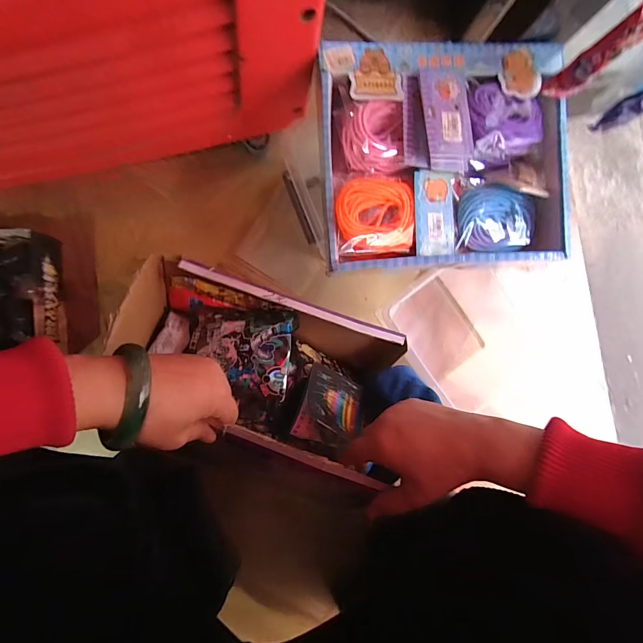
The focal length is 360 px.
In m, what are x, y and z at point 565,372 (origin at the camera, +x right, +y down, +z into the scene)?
(0.460, 0.097, 0.675)

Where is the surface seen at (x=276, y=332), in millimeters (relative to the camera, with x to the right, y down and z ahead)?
(-54, 14, 428)

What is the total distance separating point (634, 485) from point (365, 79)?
15.84 inches

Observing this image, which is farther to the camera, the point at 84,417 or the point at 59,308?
the point at 59,308

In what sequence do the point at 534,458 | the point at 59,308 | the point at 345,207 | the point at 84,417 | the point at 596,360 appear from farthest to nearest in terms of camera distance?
the point at 596,360, the point at 59,308, the point at 345,207, the point at 534,458, the point at 84,417

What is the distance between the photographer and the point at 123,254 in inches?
21.16

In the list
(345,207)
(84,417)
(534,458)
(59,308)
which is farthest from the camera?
(59,308)

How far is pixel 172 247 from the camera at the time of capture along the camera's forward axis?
1.776 feet

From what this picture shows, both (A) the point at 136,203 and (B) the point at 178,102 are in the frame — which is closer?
(B) the point at 178,102

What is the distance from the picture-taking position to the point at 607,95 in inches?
17.11

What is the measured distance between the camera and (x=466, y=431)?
11.22 inches

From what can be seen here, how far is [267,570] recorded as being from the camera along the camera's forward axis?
56.2 cm

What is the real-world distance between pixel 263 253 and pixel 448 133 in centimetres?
31.0

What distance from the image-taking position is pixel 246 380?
0.408m

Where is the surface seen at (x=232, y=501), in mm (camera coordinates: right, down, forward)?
(-140, 283, 562)

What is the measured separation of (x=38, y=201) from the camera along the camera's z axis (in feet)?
1.684

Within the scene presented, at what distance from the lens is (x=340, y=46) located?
35.4 cm

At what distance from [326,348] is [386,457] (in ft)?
0.755

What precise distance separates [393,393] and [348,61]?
0.359m

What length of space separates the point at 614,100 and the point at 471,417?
1.423ft

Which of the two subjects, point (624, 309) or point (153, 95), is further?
point (624, 309)

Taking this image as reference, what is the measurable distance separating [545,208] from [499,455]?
29.0 cm

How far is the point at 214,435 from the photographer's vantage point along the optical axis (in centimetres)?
32.0
